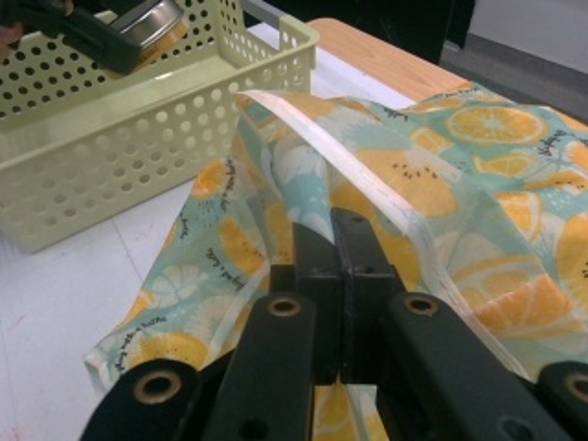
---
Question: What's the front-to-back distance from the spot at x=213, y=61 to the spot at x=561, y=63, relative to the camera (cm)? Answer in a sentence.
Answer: The additional distance from the camera to the spot at x=561, y=63, beyond the spot at x=213, y=61, is 88.7 cm.

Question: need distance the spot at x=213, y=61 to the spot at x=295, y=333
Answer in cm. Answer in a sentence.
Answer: The Euclidean distance from the spot at x=213, y=61 to the spot at x=295, y=333 measures 47.7 cm.

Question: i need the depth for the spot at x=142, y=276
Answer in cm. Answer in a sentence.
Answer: From the viewpoint of this photo, the spot at x=142, y=276 is 28.0 cm away.

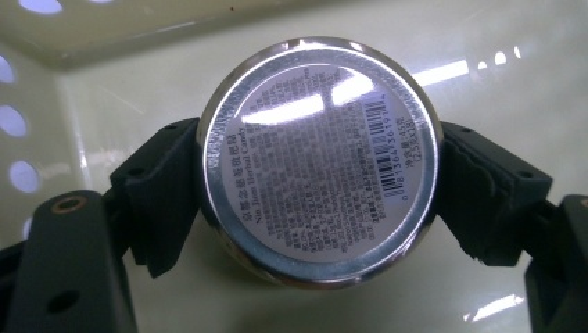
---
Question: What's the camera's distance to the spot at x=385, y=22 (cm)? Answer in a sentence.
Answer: The camera sees the spot at x=385, y=22 at a depth of 10.2 cm.

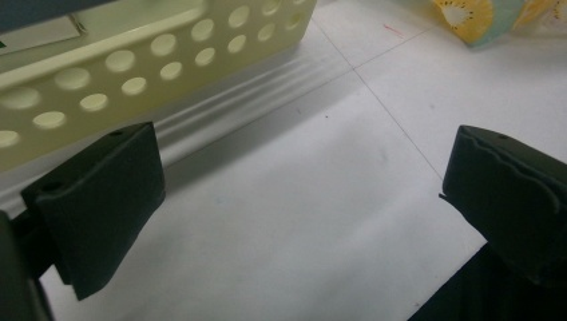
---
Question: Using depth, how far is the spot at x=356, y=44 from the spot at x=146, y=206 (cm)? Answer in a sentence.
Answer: From the spot at x=356, y=44 to the spot at x=146, y=206 it is 13.9 cm.

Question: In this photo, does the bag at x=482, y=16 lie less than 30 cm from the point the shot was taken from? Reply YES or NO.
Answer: YES

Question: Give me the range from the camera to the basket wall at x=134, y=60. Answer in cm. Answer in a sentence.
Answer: From the viewpoint of this photo, the basket wall at x=134, y=60 is 9.7 cm away.

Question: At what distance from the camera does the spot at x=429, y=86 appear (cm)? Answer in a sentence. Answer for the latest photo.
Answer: The spot at x=429, y=86 lies at roughly 16.1 cm from the camera.

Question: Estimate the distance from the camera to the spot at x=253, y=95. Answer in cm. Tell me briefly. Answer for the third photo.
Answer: The depth of the spot at x=253, y=95 is 13.9 cm.

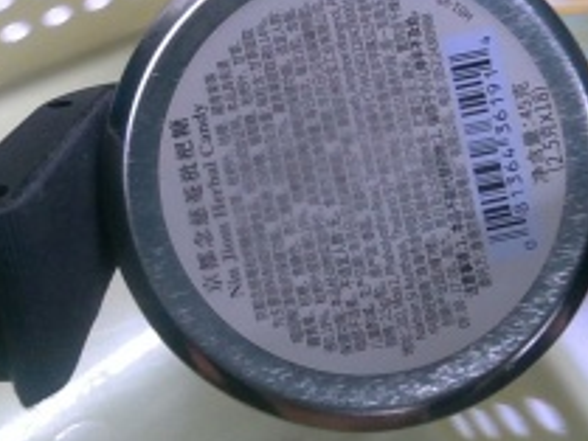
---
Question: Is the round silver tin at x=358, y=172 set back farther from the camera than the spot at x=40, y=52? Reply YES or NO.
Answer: NO

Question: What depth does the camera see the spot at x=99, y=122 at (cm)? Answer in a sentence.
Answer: The camera is separated from the spot at x=99, y=122 by 9.2 cm.

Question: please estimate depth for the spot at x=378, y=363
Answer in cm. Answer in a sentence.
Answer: The distance from the camera to the spot at x=378, y=363 is 8.7 cm.

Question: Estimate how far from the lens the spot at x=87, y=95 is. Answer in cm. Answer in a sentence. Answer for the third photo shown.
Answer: Relative to the camera, the spot at x=87, y=95 sits at a depth of 9.8 cm.

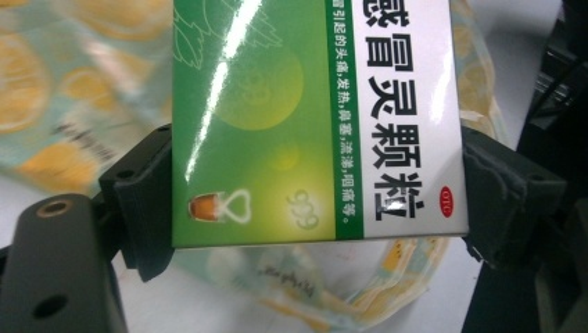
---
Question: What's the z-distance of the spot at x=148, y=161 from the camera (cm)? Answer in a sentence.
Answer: The z-distance from the camera to the spot at x=148, y=161 is 7.8 cm.

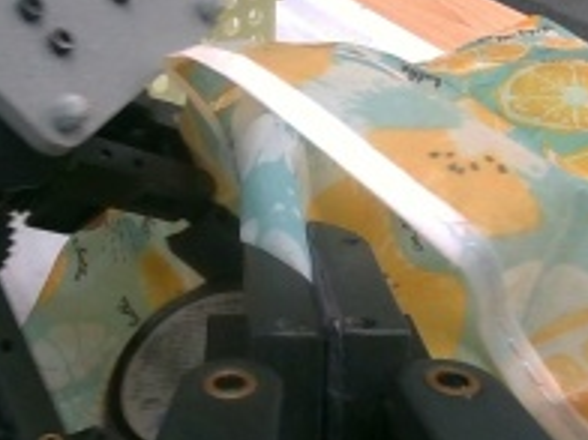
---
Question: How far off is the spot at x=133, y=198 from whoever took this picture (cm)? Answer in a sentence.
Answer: The camera sees the spot at x=133, y=198 at a depth of 17.1 cm.

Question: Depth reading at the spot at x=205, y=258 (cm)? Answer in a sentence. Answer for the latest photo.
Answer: From the look of it, the spot at x=205, y=258 is 19.2 cm from the camera.

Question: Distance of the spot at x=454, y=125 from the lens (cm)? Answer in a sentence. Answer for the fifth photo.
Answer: Relative to the camera, the spot at x=454, y=125 sits at a depth of 8.8 cm.

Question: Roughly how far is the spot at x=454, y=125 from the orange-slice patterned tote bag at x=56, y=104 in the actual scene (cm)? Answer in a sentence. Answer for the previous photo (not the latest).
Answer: The straight-line distance between the spot at x=454, y=125 and the orange-slice patterned tote bag at x=56, y=104 is 24.7 cm.

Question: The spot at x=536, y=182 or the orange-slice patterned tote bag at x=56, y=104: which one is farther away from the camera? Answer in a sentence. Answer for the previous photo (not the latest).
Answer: Of the spot at x=536, y=182 and the orange-slice patterned tote bag at x=56, y=104, the camera is farther from the orange-slice patterned tote bag at x=56, y=104.

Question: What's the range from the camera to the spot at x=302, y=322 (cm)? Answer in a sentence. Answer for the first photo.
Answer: The spot at x=302, y=322 has a depth from the camera of 6.8 cm.

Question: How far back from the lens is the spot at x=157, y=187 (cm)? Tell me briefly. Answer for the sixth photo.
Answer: The spot at x=157, y=187 is at a depth of 17.2 cm.

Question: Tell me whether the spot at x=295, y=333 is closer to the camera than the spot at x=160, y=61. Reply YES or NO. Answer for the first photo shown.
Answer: YES

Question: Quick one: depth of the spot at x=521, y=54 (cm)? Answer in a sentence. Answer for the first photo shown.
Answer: The distance from the camera to the spot at x=521, y=54 is 146.0 cm.

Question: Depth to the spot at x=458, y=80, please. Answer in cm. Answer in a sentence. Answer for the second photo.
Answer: Seen from the camera, the spot at x=458, y=80 lies at a depth of 10.3 cm.

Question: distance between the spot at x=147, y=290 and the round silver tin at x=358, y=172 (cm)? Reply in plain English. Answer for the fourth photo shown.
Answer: Straight-line distance, the spot at x=147, y=290 to the round silver tin at x=358, y=172: 3.5 cm.

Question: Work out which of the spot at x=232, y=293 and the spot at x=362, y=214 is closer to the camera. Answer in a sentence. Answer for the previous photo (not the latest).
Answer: Between the spot at x=362, y=214 and the spot at x=232, y=293, the nearer to the camera turns out to be the spot at x=362, y=214.

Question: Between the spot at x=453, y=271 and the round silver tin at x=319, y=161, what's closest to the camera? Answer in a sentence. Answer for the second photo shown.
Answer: For the spot at x=453, y=271 versus the round silver tin at x=319, y=161, closer to the camera is the round silver tin at x=319, y=161.

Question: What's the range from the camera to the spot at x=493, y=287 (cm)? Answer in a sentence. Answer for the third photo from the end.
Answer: The camera is separated from the spot at x=493, y=287 by 8.8 cm.

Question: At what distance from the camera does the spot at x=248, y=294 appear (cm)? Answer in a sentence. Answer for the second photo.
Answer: The camera is separated from the spot at x=248, y=294 by 9.4 cm.

